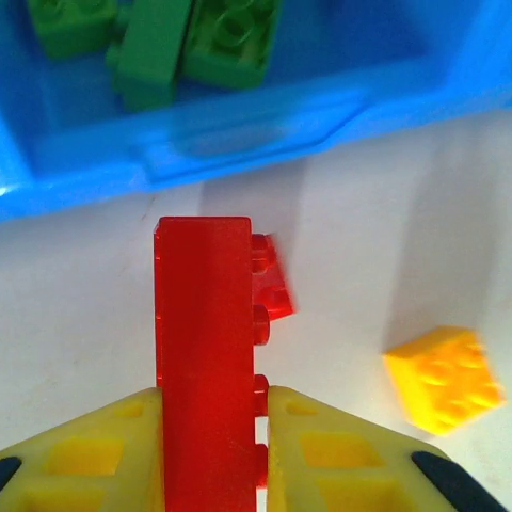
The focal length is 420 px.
The small orange-yellow lego at 444,379, when compared with the translucent blue plastic three-compartment tray at 0,133 in the photo, sits on the right.
For the translucent blue plastic three-compartment tray at 0,133 versus the small orange-yellow lego at 444,379 in the camera frame, the vertical direction is up.
the depth move for the small orange-yellow lego at 444,379 to reach the translucent blue plastic three-compartment tray at 0,133, relative to the camera, is closer
